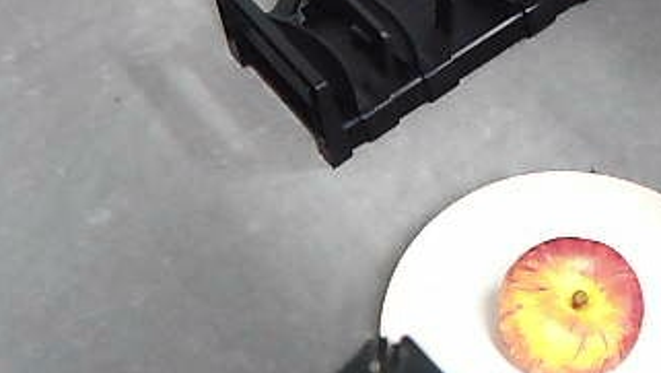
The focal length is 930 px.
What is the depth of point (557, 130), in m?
0.587
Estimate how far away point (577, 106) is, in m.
0.596
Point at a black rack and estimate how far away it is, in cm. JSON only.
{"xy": [355, 85], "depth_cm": 58.2}
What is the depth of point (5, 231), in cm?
57.0
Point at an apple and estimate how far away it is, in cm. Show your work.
Pixel: (569, 299)
Opposite edges: (498, 306), (642, 316)
Size in pixels = sqrt((642 - 498)**2 + (316 - 306)**2) = 144 px
Actual size ~ 7.2 cm
Depth = focal length * actual size / size in pixels = 930 * 7.2 / 144 = 46.5 cm
